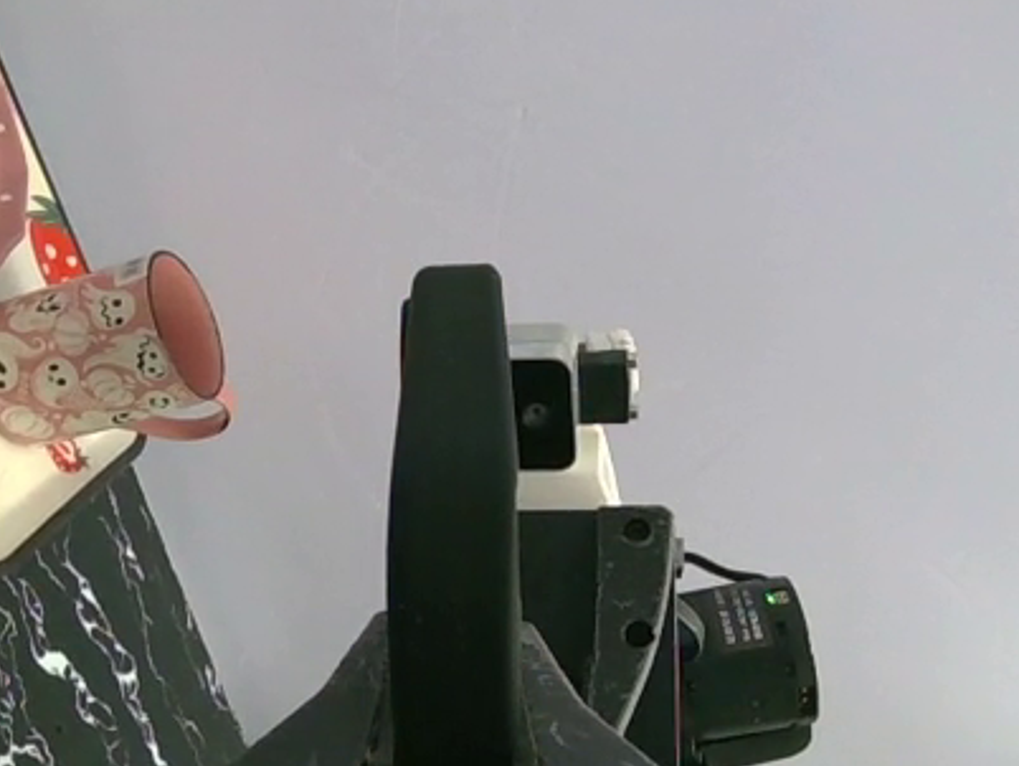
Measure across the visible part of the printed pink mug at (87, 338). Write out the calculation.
True size ~ 8.2 cm
Edge pixels: (70, 282), (115, 427)
Apparent size = sqrt((115 - 70)**2 + (427 - 282)**2) = 152 px
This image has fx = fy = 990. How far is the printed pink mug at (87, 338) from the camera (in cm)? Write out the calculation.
Distance = focal length * true size / apparent size = 990 * 8.2 / 152 = 53.4 cm
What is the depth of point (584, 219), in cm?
70.7
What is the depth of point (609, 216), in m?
0.705
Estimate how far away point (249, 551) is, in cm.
80.6
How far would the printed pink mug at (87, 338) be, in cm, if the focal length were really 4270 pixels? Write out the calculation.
Distance = focal length * true size / apparent size = 4270 * 8.2 / 152 = 230.4 cm
